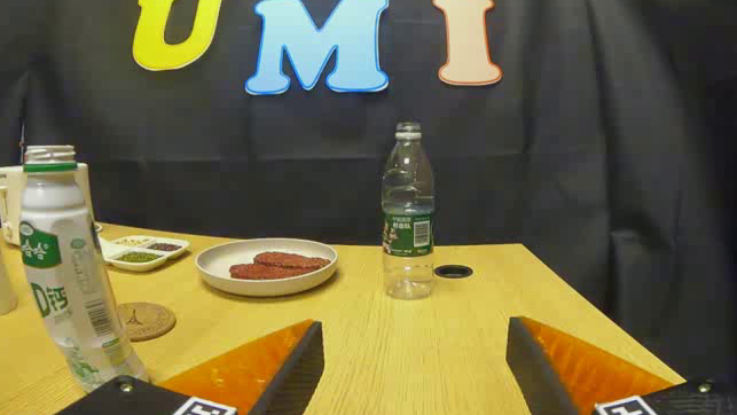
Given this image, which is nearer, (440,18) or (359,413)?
(359,413)

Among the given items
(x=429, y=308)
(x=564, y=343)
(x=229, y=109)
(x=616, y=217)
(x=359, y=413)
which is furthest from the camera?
(x=229, y=109)

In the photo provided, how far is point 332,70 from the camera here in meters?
0.860

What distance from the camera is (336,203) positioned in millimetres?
894

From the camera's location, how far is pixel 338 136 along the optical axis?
34.53 inches

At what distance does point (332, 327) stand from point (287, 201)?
1.913 feet

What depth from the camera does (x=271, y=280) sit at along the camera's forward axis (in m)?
0.427

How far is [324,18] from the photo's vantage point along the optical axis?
33.48 inches

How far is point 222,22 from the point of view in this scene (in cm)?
87.1

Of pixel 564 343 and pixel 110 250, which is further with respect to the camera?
pixel 110 250

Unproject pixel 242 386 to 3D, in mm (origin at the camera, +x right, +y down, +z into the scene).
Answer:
(-41, 64, 100)

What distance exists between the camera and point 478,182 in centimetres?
86.4

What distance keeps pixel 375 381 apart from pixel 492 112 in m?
0.776

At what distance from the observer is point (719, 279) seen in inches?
20.79

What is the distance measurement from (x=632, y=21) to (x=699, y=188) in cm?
49.6

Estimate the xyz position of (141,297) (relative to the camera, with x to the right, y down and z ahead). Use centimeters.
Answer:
(-29.8, 13.8, 41.2)

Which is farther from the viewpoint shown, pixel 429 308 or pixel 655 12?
pixel 655 12

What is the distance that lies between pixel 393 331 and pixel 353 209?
565 millimetres

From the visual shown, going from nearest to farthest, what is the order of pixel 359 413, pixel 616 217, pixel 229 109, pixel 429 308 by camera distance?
pixel 359 413 → pixel 429 308 → pixel 616 217 → pixel 229 109

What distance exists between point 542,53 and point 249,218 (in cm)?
88.9

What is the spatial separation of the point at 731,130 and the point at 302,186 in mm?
989

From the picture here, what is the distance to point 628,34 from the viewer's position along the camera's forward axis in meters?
0.650

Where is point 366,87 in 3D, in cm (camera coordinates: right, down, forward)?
(-1.1, -32.7, 85.9)
